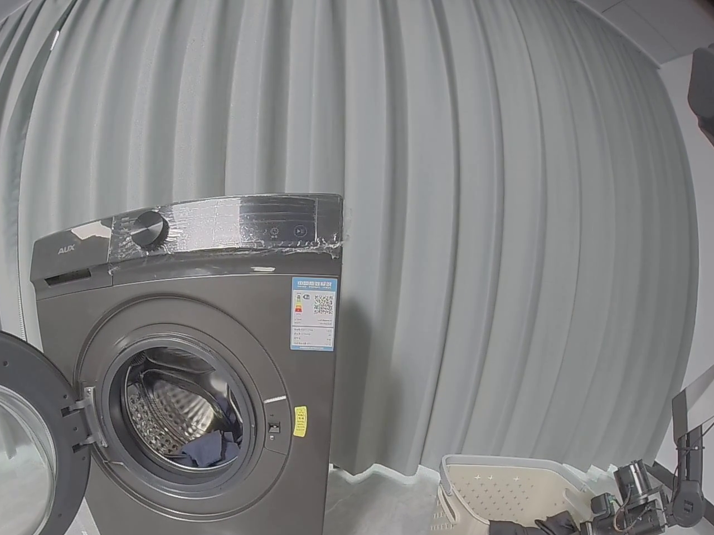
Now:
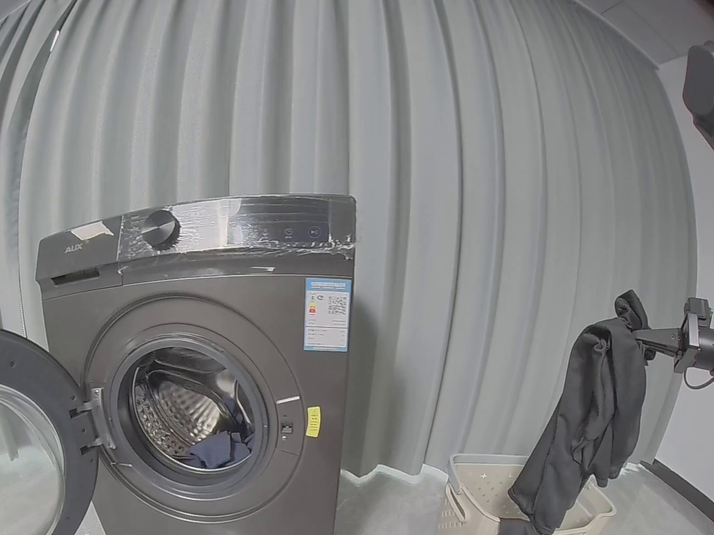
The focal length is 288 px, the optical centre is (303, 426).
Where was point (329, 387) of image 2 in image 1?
[316, 387]
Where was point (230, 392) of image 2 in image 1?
[223, 392]
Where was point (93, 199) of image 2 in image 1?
[90, 199]
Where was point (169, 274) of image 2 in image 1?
[158, 274]
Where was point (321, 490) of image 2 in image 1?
[310, 490]
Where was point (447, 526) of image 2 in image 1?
[439, 528]
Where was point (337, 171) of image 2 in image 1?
[332, 171]
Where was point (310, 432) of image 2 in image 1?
[297, 432]
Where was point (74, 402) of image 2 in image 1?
[66, 400]
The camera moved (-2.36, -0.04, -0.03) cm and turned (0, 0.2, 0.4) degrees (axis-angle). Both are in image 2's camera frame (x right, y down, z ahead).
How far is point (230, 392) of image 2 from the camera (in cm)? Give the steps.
Same point in image 1: (223, 392)
Lens distortion: small
Without the rotation = (223, 392) rotated by (0, -0.2, -0.4) degrees = (222, 393)
Shift in x = 222 - 230 = -8 px, too small to triangulate
Estimated depth ~ 77.8 cm
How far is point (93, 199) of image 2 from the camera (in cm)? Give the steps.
Same point in image 1: (90, 199)
Lens distortion: too large to triangulate
Estimated depth ~ 73.9 cm
